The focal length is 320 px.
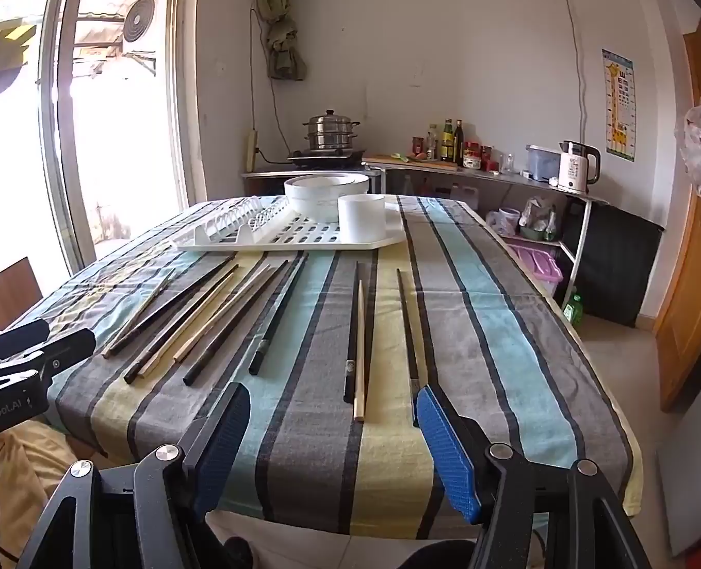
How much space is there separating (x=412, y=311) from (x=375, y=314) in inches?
1.43

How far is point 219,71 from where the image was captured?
120.6cm

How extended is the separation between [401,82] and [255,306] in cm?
177.0

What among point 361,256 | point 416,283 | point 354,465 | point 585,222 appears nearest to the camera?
point 354,465

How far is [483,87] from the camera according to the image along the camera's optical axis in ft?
4.660

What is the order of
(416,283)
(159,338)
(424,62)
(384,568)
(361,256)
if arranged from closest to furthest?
(159,338) → (416,283) → (361,256) → (384,568) → (424,62)

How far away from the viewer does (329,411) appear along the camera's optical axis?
7.68 inches

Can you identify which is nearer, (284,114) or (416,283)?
(416,283)

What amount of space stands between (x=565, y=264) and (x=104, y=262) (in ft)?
6.011

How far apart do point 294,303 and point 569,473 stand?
285mm

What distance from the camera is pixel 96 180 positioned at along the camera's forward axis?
7.458 feet

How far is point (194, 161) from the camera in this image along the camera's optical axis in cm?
128.8

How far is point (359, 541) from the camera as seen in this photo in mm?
664

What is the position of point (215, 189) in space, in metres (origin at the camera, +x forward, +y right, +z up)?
(1.407, -0.647, 0.475)

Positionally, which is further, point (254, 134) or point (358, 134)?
point (358, 134)

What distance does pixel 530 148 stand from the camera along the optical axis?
132.8cm

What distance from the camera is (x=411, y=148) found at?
1.700 meters

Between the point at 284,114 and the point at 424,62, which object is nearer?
the point at 424,62

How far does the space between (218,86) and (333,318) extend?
150.3 centimetres

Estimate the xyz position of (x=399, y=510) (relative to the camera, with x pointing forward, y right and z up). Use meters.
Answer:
(0.146, 0.030, -0.128)

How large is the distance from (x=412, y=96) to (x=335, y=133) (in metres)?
0.532

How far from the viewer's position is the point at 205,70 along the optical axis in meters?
1.120

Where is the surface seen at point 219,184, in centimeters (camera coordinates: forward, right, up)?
(141.6, -63.3, 50.1)
